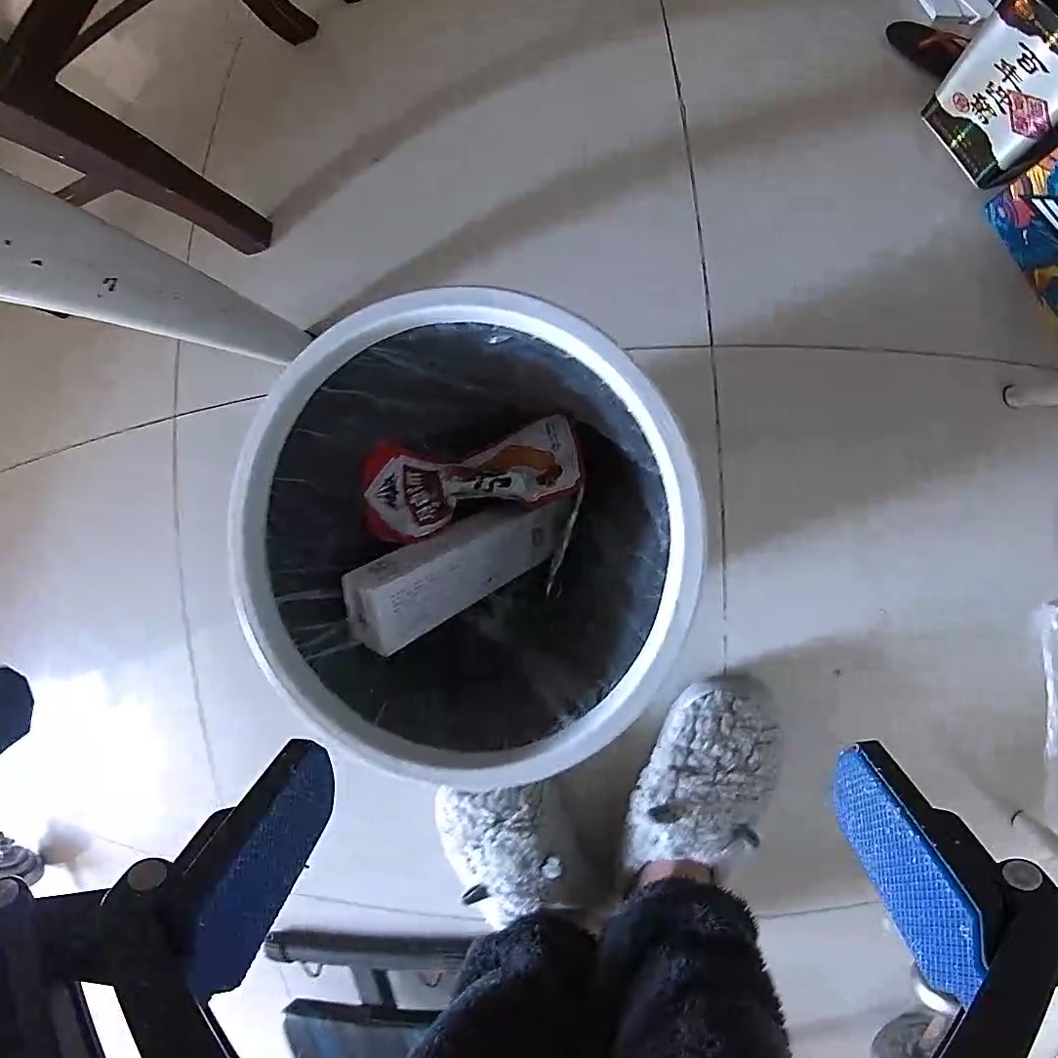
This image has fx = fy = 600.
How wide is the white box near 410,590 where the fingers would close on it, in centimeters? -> 5 cm
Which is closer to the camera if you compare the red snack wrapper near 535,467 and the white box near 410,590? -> The white box
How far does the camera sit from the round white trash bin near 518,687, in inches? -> 15 in
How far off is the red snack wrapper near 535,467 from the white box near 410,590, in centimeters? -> 13 cm
